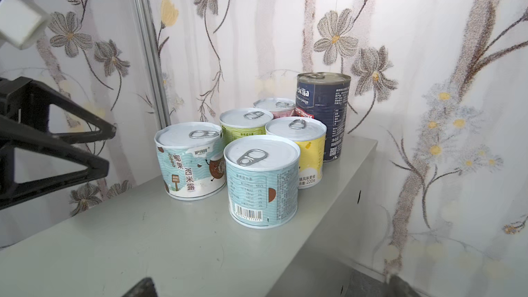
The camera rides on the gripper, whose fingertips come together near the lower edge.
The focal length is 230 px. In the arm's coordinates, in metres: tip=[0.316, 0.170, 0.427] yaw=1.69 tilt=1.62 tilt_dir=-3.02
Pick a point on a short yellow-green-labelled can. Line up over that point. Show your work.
Short yellow-green-labelled can: at (305, 130)
Where the gripper would land: below the image
Gap right in the image ≈ 0.047 m
Gap up in the image ≈ 0.208 m
Image right, in the arm's axes = (cos(yaw), sin(yaw)) = (cos(1.69), sin(1.69)) = (-0.119, 0.993)
Image up, in the arm's axes = (-sin(yaw), cos(yaw)) = (-0.993, -0.119)
Move = gap right * image right + gap up * image up = 0.047 * (-0.119, 0.993) + 0.208 * (-0.993, -0.119) = (-0.212, 0.022) m
New position = tip + move = (0.316, 0.170) + (-0.212, 0.022) = (0.104, 0.192) m
Length of the move = sqrt((-0.212)^2 + 0.022^2) = 0.213 m
Lined up already (within 0.02 m)? 0.213 >= 0.02, so no
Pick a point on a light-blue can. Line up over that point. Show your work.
Light-blue can: at (261, 158)
Where the gripper would land: below the image
Gap right in the image ≈ -0.005 m
Gap up in the image ≈ 0.136 m
Image right, in the arm's axes = (cos(yaw), sin(yaw)) = (cos(1.69), sin(1.69)) = (-0.119, 0.993)
Image up, in the arm's axes = (-sin(yaw), cos(yaw)) = (-0.993, -0.119)
Move = gap right * image right + gap up * image up = -0.005 * (-0.119, 0.993) + 0.136 * (-0.993, -0.119) = (-0.134, -0.021) m
New position = tip + move = (0.316, 0.170) + (-0.134, -0.021) = (0.182, 0.149) m
Length of the move = sqrt((-0.134)^2 + (-0.021)^2) = 0.136 m
Lined up already (within 0.02 m)? 0.136 >= 0.02, so no
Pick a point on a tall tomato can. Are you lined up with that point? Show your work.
Tall tomato can: at (321, 95)
Where the gripper would land: below the image
Gap right in the image ≈ 0.071 m
Gap up in the image ≈ 0.239 m
Image right, in the arm's axes = (cos(yaw), sin(yaw)) = (cos(1.69), sin(1.69)) = (-0.119, 0.993)
Image up, in the arm's axes = (-sin(yaw), cos(yaw)) = (-0.993, -0.119)
Move = gap right * image right + gap up * image up = 0.071 * (-0.119, 0.993) + 0.239 * (-0.993, -0.119) = (-0.246, 0.042) m
New position = tip + move = (0.316, 0.170) + (-0.246, 0.042) = (0.070, 0.212) m
Length of the move = sqrt((-0.246)^2 + 0.042^2) = 0.250 m
Lined up (within 0.02 m)? 0.250 >= 0.02, so no
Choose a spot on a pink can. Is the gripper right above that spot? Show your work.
Pink can: at (279, 106)
Where the gripper would land: below the image
Gap right in the image ≈ 0.022 m
Gap up in the image ≈ 0.310 m
Image right, in the arm's axes = (cos(yaw), sin(yaw)) = (cos(1.69), sin(1.69)) = (-0.119, 0.993)
Image up, in the arm's axes = (-sin(yaw), cos(yaw)) = (-0.993, -0.119)
Move = gap right * image right + gap up * image up = 0.022 * (-0.119, 0.993) + 0.310 * (-0.993, -0.119) = (-0.310, -0.015) m
New position = tip + move = (0.316, 0.170) + (-0.310, -0.015) = (0.006, 0.155) m
Length of the move = sqrt((-0.310)^2 + (-0.015)^2) = 0.310 m
Lined up (within 0.02 m)? 0.310 >= 0.02, so no
